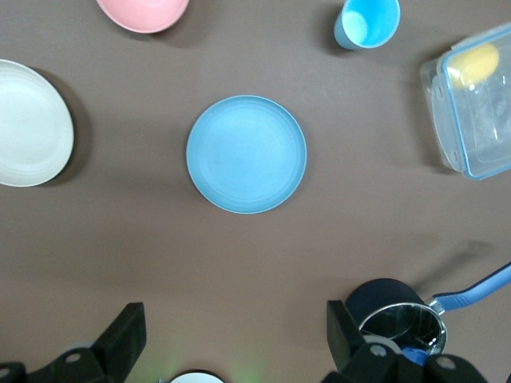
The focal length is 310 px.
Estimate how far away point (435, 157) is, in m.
0.548
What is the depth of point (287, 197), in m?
0.547
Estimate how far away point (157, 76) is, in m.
0.500
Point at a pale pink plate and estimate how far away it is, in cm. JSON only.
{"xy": [142, 16], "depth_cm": 45.5}
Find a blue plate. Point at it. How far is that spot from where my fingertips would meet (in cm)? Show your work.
Where the fingertips would meet: at (237, 305), depth ≈ 16.4 cm
Blue plate: at (247, 148), depth ≈ 53.2 cm
Forward = object depth − fingertip depth = 53.2 − 16.4 = 36.8 cm
Right of the fingertips ≈ -0.6 cm
Down from the fingertips ≈ -13.7 cm
Total distance = √(forward² + right² + down²) = √(36.8² + (-0.6)² + (-13.7)²) = 39.3 cm
